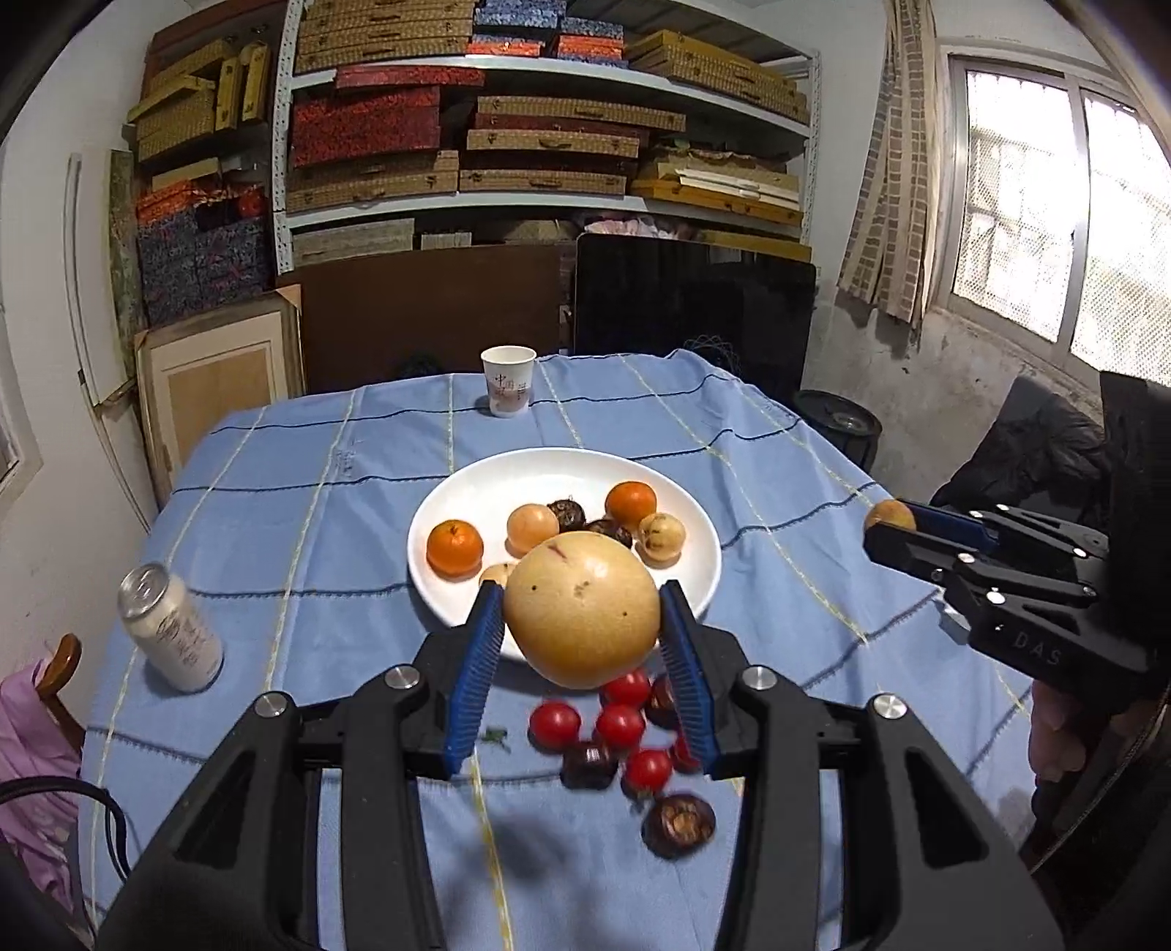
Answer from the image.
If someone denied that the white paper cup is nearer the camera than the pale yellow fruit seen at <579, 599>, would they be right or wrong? Right.
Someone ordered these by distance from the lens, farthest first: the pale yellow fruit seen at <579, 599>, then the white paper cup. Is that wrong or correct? Wrong.
